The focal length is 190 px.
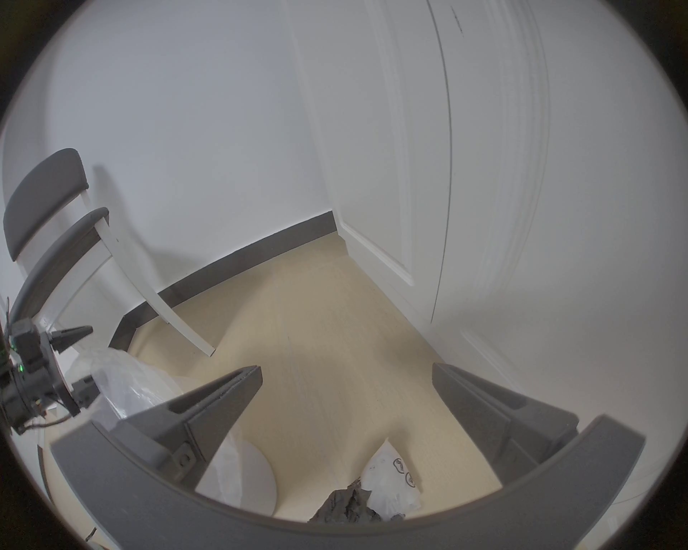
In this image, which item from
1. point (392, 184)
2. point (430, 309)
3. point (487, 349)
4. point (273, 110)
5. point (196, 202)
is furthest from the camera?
point (196, 202)

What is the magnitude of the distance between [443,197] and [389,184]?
0.299 feet

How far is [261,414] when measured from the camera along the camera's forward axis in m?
0.294

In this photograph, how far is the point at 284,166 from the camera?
572 mm

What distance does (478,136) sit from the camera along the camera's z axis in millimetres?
94

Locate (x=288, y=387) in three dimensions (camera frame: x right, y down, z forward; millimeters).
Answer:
(-113, 226, 331)

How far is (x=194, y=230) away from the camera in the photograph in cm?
55.0

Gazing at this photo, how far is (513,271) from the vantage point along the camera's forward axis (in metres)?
0.115

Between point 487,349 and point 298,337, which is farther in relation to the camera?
point 298,337

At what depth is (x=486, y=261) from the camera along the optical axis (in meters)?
0.138

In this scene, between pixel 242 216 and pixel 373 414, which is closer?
pixel 373 414

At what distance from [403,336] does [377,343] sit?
0.057m

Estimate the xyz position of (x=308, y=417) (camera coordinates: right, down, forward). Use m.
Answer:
(-0.064, 0.254, 0.281)

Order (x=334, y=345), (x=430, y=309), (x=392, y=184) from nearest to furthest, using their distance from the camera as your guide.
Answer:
(x=392, y=184)
(x=430, y=309)
(x=334, y=345)

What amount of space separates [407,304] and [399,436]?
238 mm

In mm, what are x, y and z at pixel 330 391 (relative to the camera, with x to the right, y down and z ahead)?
(-26, 216, 313)

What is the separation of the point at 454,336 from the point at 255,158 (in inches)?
28.17

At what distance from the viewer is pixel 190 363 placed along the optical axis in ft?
1.337

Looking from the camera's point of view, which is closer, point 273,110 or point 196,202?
point 273,110

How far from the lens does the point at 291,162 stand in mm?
574

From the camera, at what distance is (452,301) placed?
0.673ft

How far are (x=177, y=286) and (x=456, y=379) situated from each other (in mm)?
913

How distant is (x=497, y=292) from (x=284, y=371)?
395 millimetres
